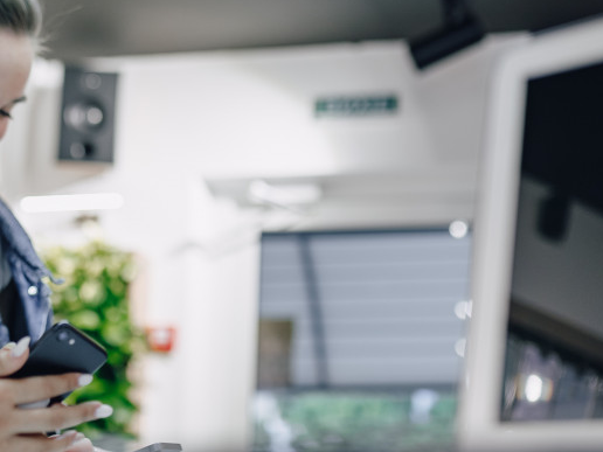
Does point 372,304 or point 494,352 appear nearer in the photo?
point 494,352

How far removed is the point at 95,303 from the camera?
450cm

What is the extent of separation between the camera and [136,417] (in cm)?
460

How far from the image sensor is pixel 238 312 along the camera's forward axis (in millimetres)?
4968

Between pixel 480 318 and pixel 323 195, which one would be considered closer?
pixel 480 318

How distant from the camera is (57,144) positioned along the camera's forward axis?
15.9 ft

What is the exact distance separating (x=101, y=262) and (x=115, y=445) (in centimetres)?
334

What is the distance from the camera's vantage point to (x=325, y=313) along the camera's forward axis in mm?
4953

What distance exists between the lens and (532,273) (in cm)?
82

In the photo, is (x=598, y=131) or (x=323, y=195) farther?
(x=323, y=195)

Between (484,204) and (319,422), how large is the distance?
3.99m

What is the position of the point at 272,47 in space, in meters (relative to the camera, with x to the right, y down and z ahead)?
(-0.13, -0.78, 4.93)

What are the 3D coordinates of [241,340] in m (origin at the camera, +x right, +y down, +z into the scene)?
(-0.27, 0.51, 4.95)

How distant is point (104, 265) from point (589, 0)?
2.16 m

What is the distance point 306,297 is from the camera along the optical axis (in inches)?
197

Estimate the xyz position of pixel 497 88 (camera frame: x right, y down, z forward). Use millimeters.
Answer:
(153, -109, 912)

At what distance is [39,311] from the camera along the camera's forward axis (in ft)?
5.18

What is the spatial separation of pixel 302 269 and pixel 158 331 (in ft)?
2.40

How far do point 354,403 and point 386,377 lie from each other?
17cm

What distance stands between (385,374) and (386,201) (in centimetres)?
77

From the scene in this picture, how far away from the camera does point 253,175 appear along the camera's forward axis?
16.1 ft
